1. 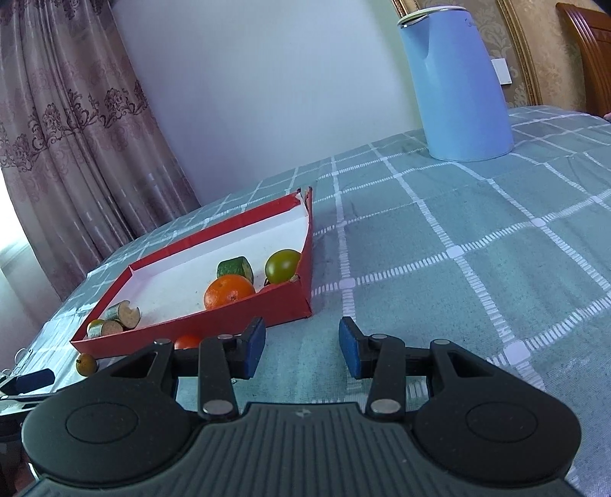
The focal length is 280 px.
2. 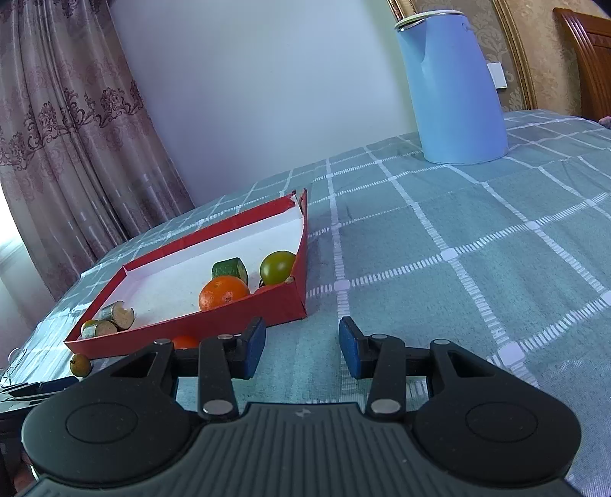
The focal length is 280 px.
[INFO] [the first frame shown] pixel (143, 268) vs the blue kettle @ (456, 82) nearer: blue kettle @ (456, 82)
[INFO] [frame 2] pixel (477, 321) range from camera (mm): 143
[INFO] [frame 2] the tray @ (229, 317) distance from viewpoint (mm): 204
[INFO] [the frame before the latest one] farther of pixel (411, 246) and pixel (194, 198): pixel (194, 198)
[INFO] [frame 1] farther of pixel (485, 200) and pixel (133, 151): pixel (133, 151)
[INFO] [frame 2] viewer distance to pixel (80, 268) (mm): 895
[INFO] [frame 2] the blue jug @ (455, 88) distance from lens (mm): 297
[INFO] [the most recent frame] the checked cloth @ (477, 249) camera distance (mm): 195
